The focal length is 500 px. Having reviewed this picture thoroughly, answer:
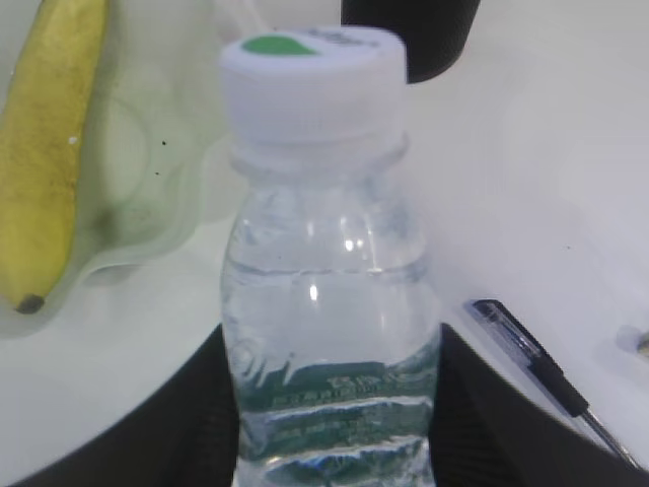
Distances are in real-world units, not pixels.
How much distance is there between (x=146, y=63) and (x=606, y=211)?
275 millimetres

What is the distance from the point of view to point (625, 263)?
0.27 meters

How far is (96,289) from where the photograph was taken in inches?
10.47

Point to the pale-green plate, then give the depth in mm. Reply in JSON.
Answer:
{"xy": [153, 203], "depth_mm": 279}

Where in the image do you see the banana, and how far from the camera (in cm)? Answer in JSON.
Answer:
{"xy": [46, 152], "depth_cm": 24.6}

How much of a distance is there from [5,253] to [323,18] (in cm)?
22.8

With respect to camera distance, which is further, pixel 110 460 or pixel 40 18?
pixel 40 18

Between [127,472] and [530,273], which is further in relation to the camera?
[530,273]

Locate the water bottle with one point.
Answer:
[330,305]

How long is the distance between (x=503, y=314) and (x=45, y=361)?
0.23 m

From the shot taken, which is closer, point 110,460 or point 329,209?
point 110,460

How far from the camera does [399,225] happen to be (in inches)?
11.12

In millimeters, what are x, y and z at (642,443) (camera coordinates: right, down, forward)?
(148, 101, 233)

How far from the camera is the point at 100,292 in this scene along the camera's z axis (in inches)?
10.44

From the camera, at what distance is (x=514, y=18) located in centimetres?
32.3

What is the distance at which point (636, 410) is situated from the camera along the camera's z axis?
239 mm

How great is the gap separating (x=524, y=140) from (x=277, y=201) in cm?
14.8

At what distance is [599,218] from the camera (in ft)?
0.90

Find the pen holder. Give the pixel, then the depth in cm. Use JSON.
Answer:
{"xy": [411, 30], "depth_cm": 27.1}

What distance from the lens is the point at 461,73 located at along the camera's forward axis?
1.014 ft

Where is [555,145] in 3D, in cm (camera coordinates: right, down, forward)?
(13.3, -4.7, 29.1)
